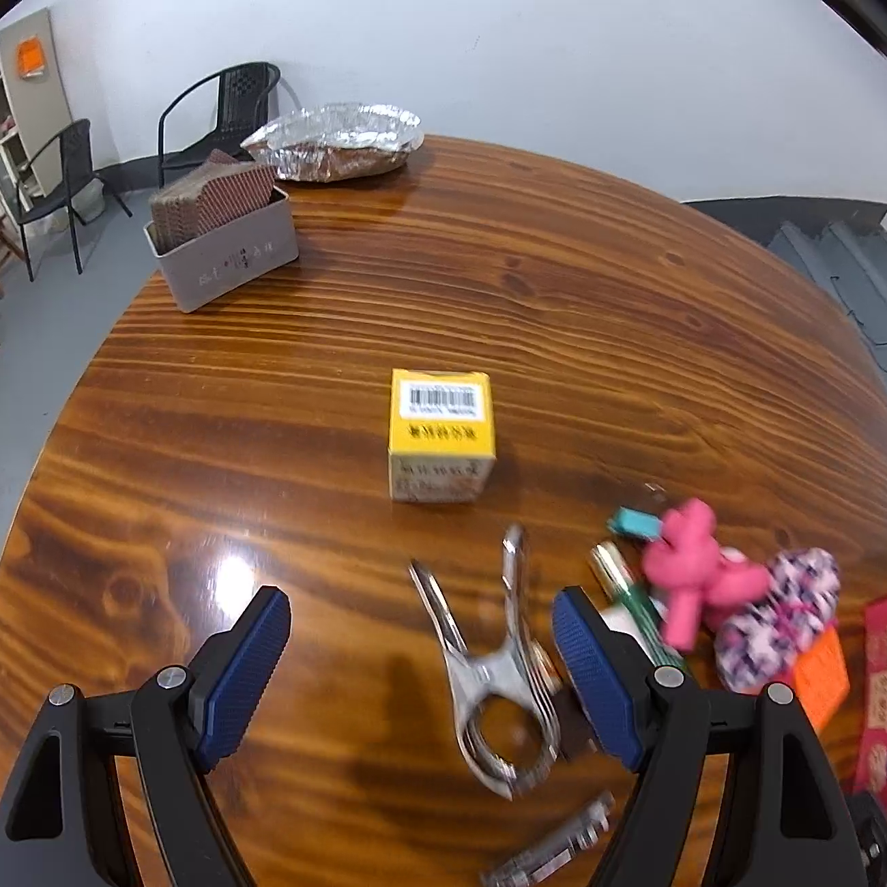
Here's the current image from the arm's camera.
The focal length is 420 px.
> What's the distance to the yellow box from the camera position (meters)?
0.173 meters.
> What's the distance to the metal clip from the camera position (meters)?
0.152 meters.
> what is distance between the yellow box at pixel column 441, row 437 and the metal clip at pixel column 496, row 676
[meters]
0.100 meters.
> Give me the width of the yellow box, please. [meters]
0.045 meters.
